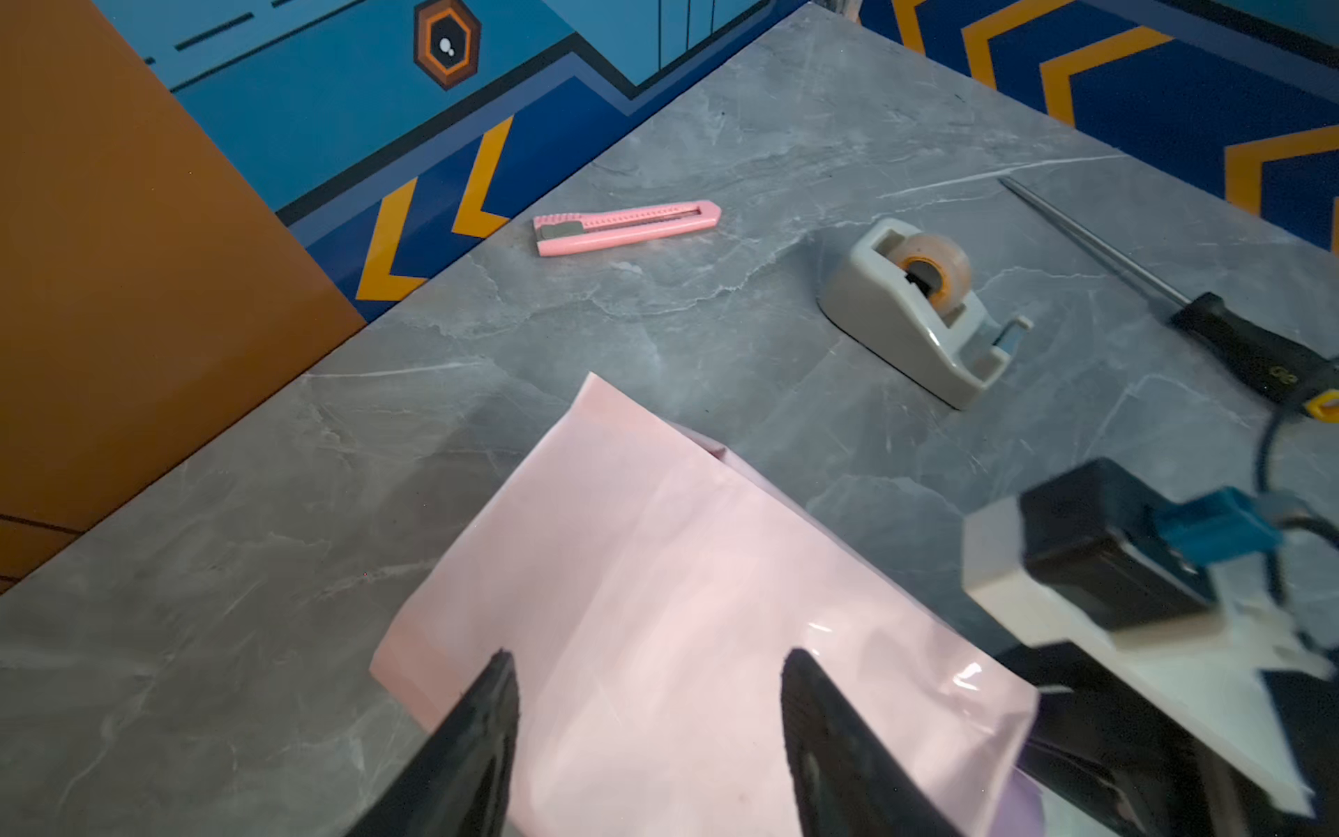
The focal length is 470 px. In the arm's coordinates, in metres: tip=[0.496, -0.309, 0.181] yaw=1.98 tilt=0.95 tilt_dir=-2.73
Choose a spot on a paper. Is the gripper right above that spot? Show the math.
Paper: at (653, 579)
Where the gripper would land: (650, 677)
Error right in the picture ≈ 0.001 m
Error up in the picture ≈ 0.031 m
Picture right, in the arm's axes = (cos(yaw), sin(yaw)) = (cos(1.98), sin(1.98)) = (-0.398, 0.917)
Picture up, in the arm's axes = (-sin(yaw), cos(yaw)) = (-0.917, -0.398)
Move = error right × picture right + error up × picture up = 0.001 × (-0.398, 0.917) + 0.031 × (-0.917, -0.398) = (-0.029, -0.011) m
Target = tip + move = (0.496, -0.309) + (-0.029, -0.011) = (0.467, -0.320) m
Distance to move = √((-0.029)² + (-0.011)²) = 0.031 m
Lined up (within 0.02 m)? 0.031 ≥ 0.02, so no
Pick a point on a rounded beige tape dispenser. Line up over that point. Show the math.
Rounded beige tape dispenser: at (921, 304)
Where the gripper would land: (650, 677)
Error right in the picture ≈ 0.165 m
Error up in the picture ≈ 0.185 m
Picture right, in the arm's axes = (cos(yaw), sin(yaw)) = (cos(1.98), sin(1.98)) = (-0.398, 0.917)
Picture up, in the arm's axes = (-sin(yaw), cos(yaw)) = (-0.917, -0.398)
Move = error right × picture right + error up × picture up = 0.165 × (-0.398, 0.917) + 0.185 × (-0.917, -0.398) = (-0.235, 0.078) m
Target = tip + move = (0.496, -0.309) + (-0.235, 0.078) = (0.261, -0.231) m
Distance to move = √((-0.235)² + 0.078²) = 0.248 m
Already lined up (within 0.02 m)? 0.248 ≥ 0.02, so no
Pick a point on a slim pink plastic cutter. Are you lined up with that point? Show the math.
Slim pink plastic cutter: at (626, 227)
Where the gripper would land: (650, 677)
Error right in the picture ≈ -0.016 m
Error up in the picture ≈ 0.278 m
Picture right, in the arm's axes = (cos(yaw), sin(yaw)) = (cos(1.98), sin(1.98)) = (-0.398, 0.917)
Picture up, in the arm's axes = (-sin(yaw), cos(yaw)) = (-0.917, -0.398)
Move = error right × picture right + error up × picture up = -0.016 × (-0.398, 0.917) + 0.278 × (-0.917, -0.398) = (-0.249, -0.125) m
Target = tip + move = (0.496, -0.309) + (-0.249, -0.125) = (0.247, -0.434) m
Distance to move = √((-0.249)² + (-0.125)²) = 0.279 m
Lined up (within 0.02 m)? 0.279 ≥ 0.02, so no
